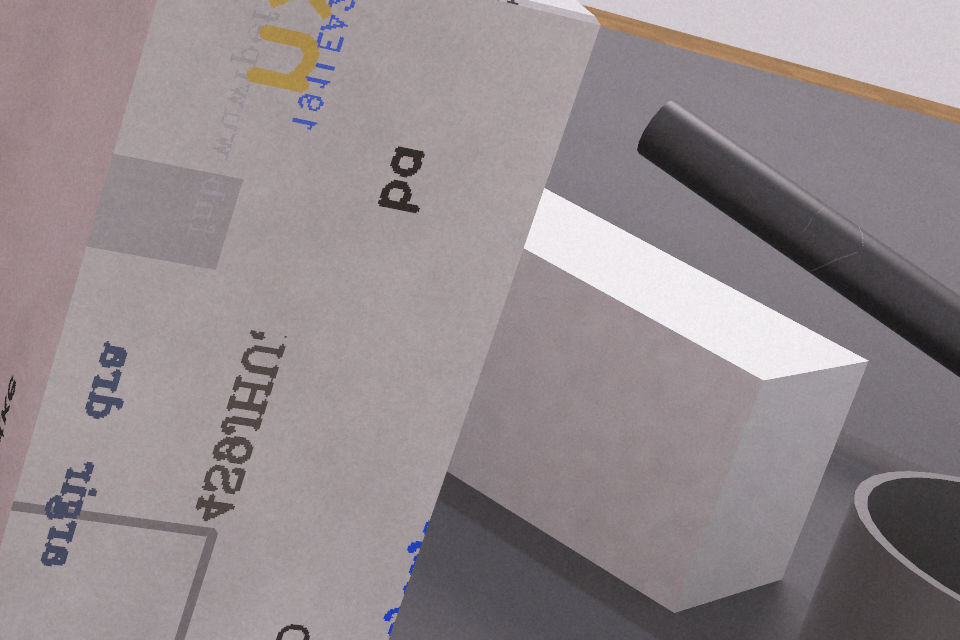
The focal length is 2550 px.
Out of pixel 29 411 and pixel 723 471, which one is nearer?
pixel 29 411

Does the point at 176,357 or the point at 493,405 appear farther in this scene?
the point at 493,405

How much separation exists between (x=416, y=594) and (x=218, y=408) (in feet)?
0.96

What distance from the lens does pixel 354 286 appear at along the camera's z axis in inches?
13.33

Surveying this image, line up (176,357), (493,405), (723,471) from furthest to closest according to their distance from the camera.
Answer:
(493,405) → (723,471) → (176,357)

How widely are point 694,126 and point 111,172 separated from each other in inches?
21.74

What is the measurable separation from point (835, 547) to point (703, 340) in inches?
4.55

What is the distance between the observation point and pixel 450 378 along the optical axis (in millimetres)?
349

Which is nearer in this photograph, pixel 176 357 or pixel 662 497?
pixel 176 357

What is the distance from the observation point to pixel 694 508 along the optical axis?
65.9cm

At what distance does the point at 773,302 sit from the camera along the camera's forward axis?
968mm

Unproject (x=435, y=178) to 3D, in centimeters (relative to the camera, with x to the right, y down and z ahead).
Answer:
(-0.6, -1.9, 33.6)

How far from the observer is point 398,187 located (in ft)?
1.10

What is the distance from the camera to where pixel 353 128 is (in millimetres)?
329

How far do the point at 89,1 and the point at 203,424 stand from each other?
0.192 ft

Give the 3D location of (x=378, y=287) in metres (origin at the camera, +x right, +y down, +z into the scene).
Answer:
(-0.014, -0.004, 0.340)

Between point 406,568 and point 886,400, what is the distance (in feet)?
1.83

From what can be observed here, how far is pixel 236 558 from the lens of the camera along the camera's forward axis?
1.148 feet

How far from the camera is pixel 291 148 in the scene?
32.7cm

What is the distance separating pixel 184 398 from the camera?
0.34 meters

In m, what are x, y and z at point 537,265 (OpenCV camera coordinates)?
(0.015, -0.015, 0.683)

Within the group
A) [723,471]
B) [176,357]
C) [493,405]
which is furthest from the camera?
[493,405]
